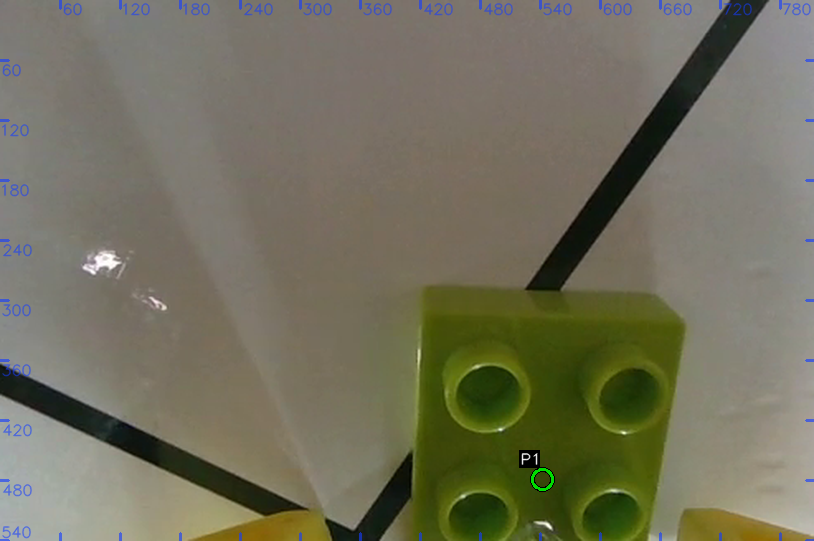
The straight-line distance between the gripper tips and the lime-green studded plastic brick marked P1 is two centimetres.
